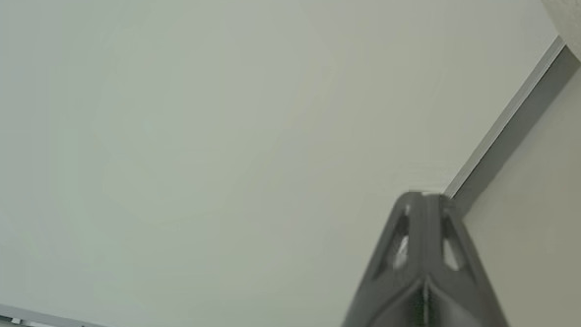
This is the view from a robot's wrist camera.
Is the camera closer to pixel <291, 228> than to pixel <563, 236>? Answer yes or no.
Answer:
no
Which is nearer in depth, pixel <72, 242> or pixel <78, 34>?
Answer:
pixel <78, 34>
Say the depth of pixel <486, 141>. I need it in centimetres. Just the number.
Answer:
71.0
